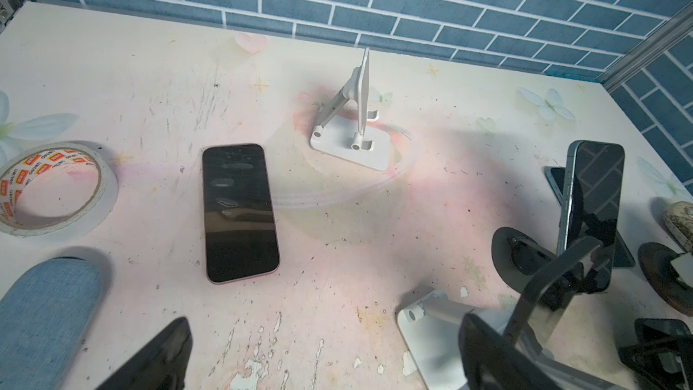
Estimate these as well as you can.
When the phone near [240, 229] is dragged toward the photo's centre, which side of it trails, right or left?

Left

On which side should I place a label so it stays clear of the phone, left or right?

Right

